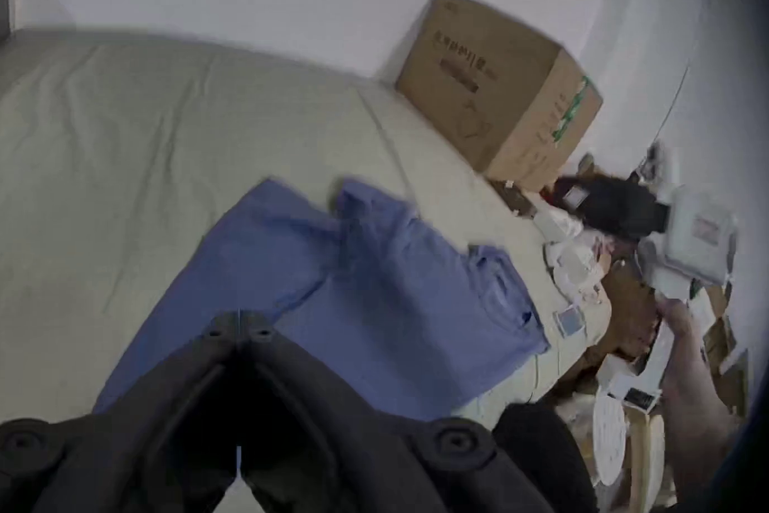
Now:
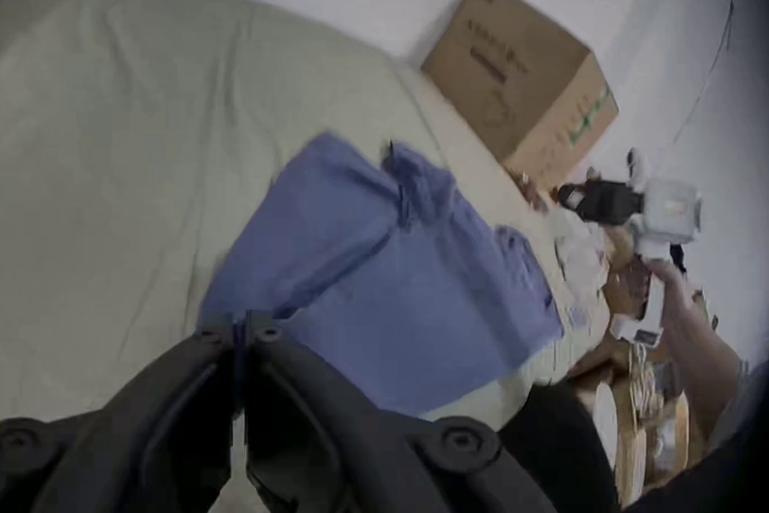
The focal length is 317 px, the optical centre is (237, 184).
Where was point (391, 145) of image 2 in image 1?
[341, 182]
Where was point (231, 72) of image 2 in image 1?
[176, 131]
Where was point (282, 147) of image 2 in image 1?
[217, 205]
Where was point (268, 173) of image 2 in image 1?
[199, 235]
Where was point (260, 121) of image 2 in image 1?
[198, 180]
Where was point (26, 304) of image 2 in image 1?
out of view
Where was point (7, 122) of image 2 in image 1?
out of view
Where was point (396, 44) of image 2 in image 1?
[367, 65]
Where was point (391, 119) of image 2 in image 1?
[349, 152]
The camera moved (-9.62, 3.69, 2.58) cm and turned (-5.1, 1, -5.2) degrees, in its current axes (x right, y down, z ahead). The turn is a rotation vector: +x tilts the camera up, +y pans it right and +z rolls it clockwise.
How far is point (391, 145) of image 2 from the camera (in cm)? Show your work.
Match in image 1: (341, 182)
Lens distortion: too large to triangulate
Depth by eye: about 52.5 cm
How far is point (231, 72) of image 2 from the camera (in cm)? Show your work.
Match in image 1: (176, 131)
Lens distortion: small
Corrected for the turn = (176, 131) rotated by (5.1, -1, 5.2) degrees = (175, 96)
Disparity in x = 175 - 231 = -56 px
Pixels from centre = 175 - 237 = -62 px
Depth = (focal length * move right - pixels from centre * move ahead) / disparity = (317 * (-9.62) - (-62) * 2.58) / (-56) = (-3049.54 - (-159.96)) / (-56) = -2889.58 / (-56) = 51.6 cm
